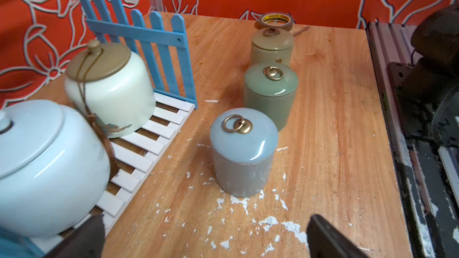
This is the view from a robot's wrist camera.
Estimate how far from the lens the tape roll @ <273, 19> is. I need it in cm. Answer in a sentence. The distance between the lens and the tape roll @ <273, 19> is 63.7 centimeters.
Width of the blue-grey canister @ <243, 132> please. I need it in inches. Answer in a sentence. A grasp on the blue-grey canister @ <243, 132> requires a jaw opening of about 2.7 inches.
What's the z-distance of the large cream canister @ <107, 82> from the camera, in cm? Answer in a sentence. From the viewpoint of this photo, the large cream canister @ <107, 82> is 29.1 centimeters away.
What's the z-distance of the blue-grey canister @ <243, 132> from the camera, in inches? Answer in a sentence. The depth of the blue-grey canister @ <243, 132> is 9.0 inches.
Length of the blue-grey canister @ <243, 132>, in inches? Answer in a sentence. The span of the blue-grey canister @ <243, 132> along its longest direction is 4.2 inches.
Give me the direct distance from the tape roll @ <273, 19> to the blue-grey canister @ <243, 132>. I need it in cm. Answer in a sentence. The estimated distance from the blue-grey canister @ <243, 132> to the tape roll @ <273, 19> is 52.8 centimeters.
